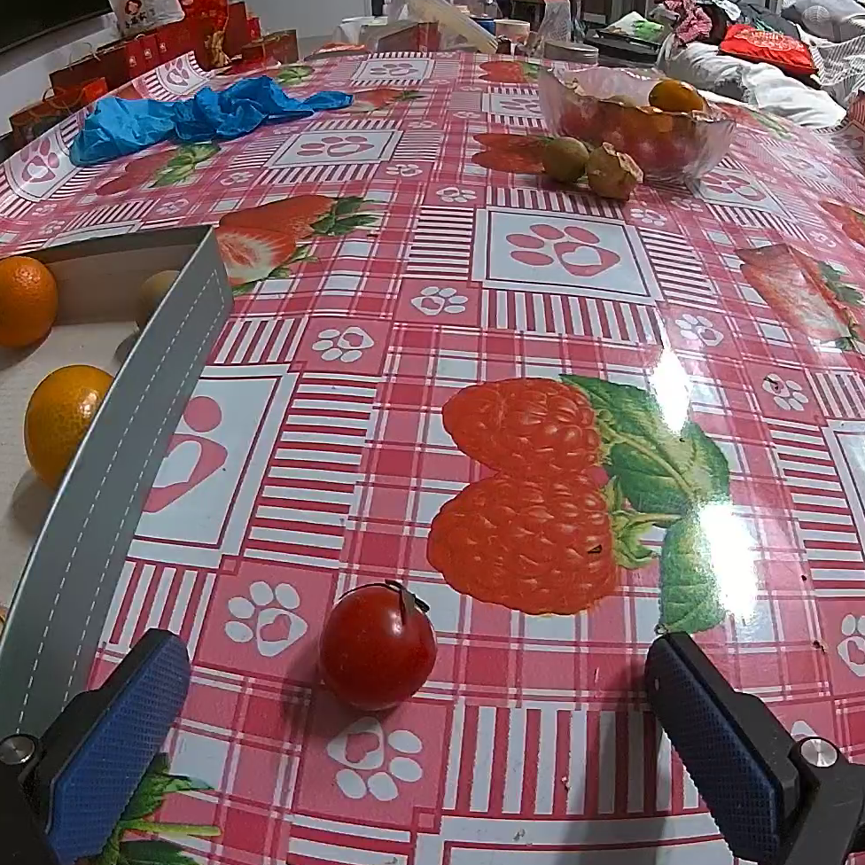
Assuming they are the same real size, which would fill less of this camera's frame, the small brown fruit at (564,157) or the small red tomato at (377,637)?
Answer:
the small brown fruit
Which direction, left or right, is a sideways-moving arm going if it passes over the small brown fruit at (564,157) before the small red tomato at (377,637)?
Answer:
left
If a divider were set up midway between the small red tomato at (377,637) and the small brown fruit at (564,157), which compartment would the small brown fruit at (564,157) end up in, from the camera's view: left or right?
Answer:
right
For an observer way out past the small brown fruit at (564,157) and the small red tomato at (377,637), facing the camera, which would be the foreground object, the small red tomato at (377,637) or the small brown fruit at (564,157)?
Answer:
the small brown fruit
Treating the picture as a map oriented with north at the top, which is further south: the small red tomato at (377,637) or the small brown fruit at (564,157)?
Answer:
the small red tomato
